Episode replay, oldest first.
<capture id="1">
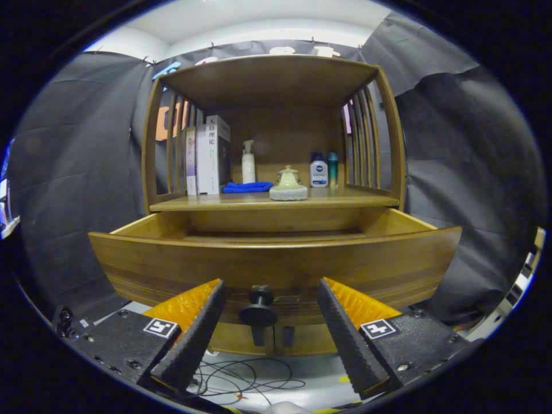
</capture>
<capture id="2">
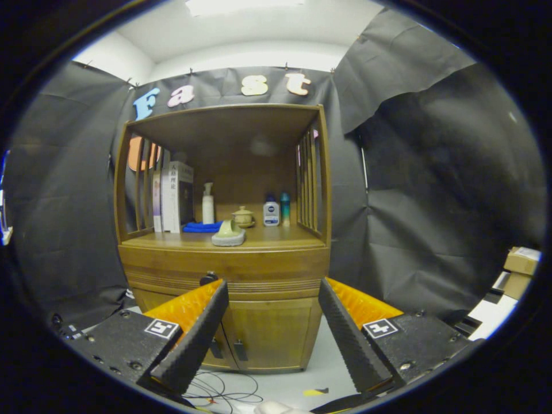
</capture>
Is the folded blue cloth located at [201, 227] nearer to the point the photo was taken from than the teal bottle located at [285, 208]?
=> yes
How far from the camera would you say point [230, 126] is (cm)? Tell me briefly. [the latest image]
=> Along the camera's viewing axis, point [230, 126] is 50.6 centimetres out.
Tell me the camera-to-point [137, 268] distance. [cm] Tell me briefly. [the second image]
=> The range from the camera to point [137, 268] is 35.2 centimetres.
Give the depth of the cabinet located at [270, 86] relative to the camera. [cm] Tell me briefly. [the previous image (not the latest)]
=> Measured from the camera, the cabinet located at [270, 86] is 44.3 centimetres away.
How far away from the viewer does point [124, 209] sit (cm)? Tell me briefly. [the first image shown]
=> The range from the camera to point [124, 209] is 80.7 centimetres.
